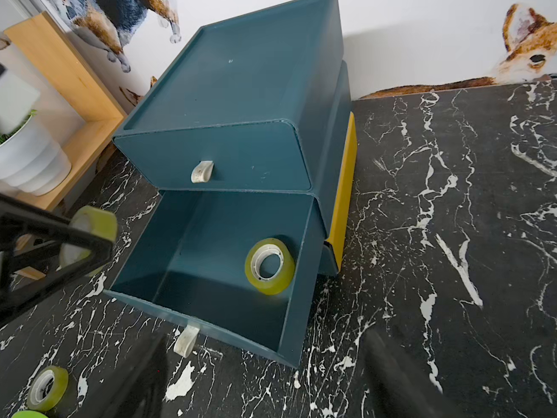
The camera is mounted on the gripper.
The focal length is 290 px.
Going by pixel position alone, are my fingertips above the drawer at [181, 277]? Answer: No.
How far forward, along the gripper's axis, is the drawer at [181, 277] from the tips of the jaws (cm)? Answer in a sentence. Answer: The approach-axis offset between the TCP and the drawer at [181, 277] is 18.7 centimetres.
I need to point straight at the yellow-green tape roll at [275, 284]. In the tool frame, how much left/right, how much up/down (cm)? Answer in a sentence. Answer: The in-plane displacement from the gripper axis to the yellow-green tape roll at [275, 284] amounts to 0.6 centimetres right and 11.3 centimetres down.
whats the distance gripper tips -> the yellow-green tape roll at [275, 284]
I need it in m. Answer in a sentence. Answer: From the fingertips, the distance to the yellow-green tape roll at [275, 284] comes to 0.180 metres.
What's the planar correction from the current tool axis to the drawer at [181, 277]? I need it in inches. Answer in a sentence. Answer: The alignment correction needed for the drawer at [181, 277] in gripper coordinates is 4.0 inches left and 6.0 inches down.
